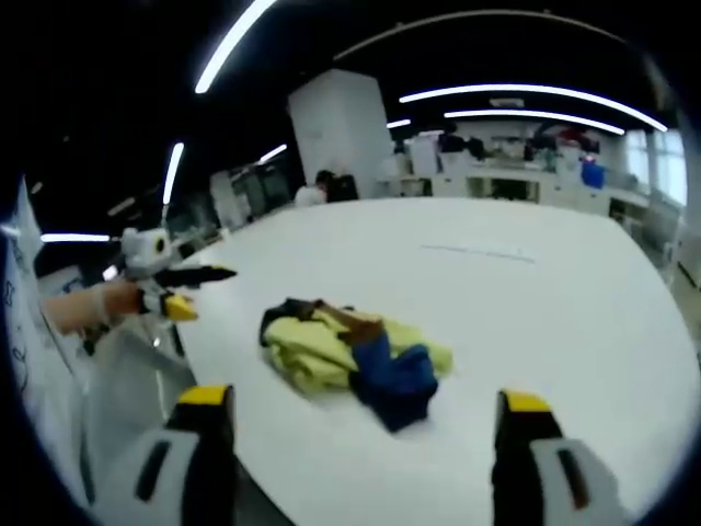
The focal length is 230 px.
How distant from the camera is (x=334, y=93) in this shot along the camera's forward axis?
216.1cm

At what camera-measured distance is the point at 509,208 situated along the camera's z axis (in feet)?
2.461

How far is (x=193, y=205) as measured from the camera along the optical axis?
4.115 m

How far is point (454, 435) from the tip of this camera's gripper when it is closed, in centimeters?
12.9

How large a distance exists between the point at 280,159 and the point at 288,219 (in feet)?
14.543

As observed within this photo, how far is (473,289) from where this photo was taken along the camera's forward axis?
368 mm

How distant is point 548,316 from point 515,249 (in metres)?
0.252

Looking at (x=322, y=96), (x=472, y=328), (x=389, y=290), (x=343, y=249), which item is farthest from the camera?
(x=322, y=96)

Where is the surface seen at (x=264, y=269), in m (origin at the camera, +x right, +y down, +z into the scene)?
(-0.302, -0.042, 0.683)

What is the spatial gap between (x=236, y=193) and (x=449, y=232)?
5.727 m

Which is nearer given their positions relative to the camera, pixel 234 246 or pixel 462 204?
pixel 462 204

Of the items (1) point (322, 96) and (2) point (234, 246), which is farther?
(1) point (322, 96)

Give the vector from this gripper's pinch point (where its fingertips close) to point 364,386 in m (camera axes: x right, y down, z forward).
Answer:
(-0.007, 0.054, 0.098)

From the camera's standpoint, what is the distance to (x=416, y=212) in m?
0.900

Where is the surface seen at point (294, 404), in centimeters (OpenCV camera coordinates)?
(-8.0, 14.9, 24.4)

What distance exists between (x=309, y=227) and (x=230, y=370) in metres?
0.847

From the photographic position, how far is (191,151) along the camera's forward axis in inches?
128.34

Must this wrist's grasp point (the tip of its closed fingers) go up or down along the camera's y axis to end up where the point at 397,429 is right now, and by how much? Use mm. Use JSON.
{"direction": "down", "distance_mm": 92}

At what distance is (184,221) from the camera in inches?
158.62

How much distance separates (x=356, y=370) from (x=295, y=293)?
0.994 ft

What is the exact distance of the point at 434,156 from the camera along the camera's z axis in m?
2.105

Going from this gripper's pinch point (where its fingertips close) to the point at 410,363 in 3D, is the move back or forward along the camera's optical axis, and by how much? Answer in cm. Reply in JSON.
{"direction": "forward", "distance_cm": 8.1}

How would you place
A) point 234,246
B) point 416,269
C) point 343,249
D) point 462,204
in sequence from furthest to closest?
point 234,246, point 462,204, point 343,249, point 416,269

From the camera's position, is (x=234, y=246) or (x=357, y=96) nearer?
(x=234, y=246)

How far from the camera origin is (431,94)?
3.298m

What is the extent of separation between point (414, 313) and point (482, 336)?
0.114 m

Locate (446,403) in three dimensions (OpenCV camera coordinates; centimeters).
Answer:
(9.1, 12.8, 20.7)
